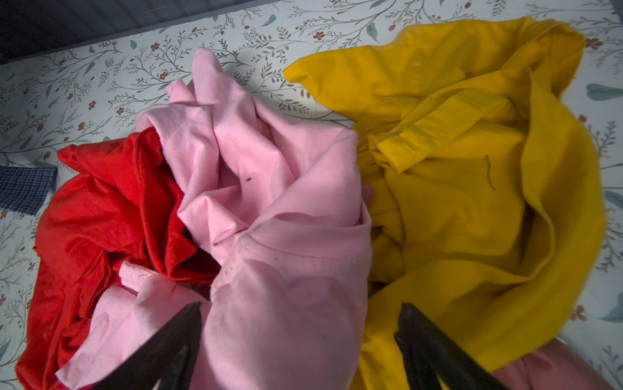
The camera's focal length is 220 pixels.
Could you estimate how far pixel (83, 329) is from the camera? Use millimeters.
Roughly 237 mm
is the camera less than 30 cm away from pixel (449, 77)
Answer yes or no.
Yes
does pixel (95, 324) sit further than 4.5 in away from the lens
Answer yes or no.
Yes
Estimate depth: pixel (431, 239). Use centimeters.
Roughly 14.1 cm
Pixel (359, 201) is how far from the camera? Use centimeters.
Roughly 13.5 cm
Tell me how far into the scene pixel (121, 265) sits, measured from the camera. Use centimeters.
Roughly 21.8 cm
